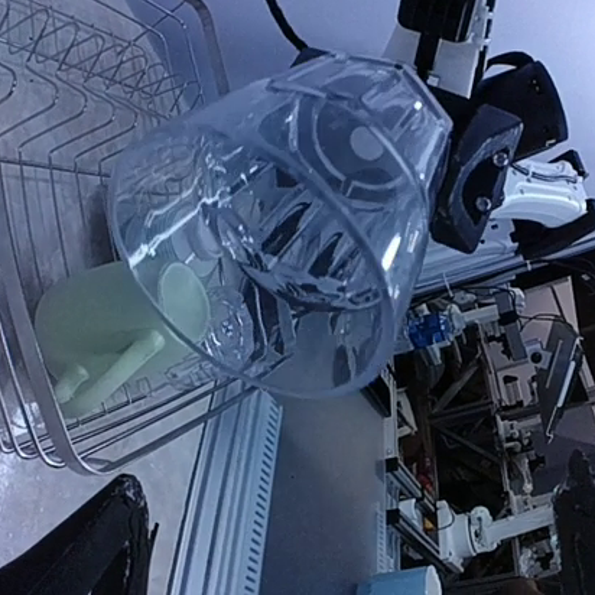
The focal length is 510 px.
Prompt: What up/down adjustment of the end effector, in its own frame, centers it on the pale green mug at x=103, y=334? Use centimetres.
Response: down 8 centimetres

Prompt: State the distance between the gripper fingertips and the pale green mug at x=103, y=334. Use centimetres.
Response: 24 centimetres

